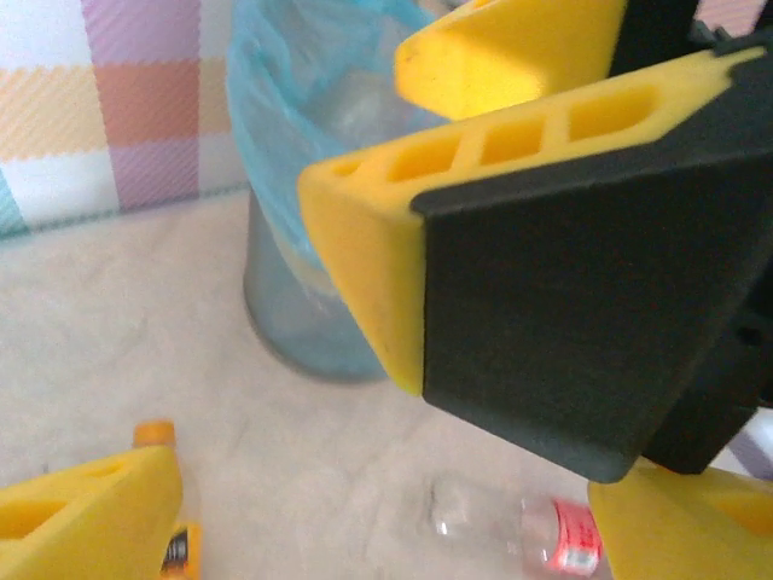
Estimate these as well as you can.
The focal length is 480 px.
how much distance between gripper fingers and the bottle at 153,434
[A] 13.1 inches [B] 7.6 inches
A

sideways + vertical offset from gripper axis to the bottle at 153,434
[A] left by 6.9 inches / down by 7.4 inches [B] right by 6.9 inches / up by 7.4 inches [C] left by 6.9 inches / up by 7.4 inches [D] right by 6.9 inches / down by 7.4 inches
A

